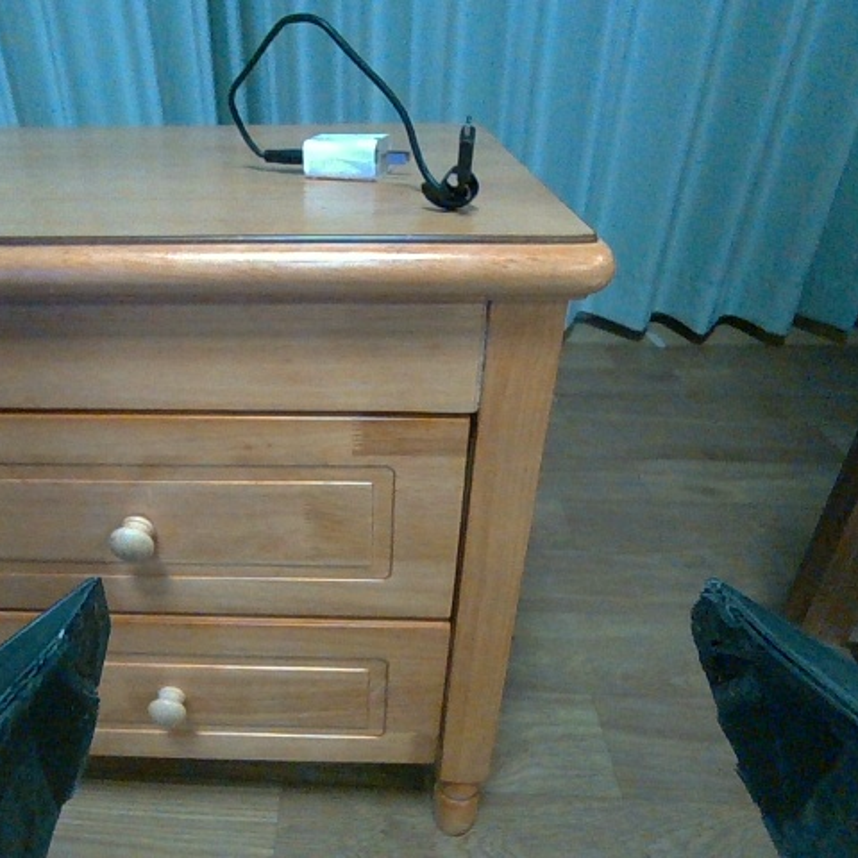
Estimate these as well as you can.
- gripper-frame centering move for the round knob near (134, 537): left 12 centimeters; down 18 centimeters
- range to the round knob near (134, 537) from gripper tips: 33 centimeters
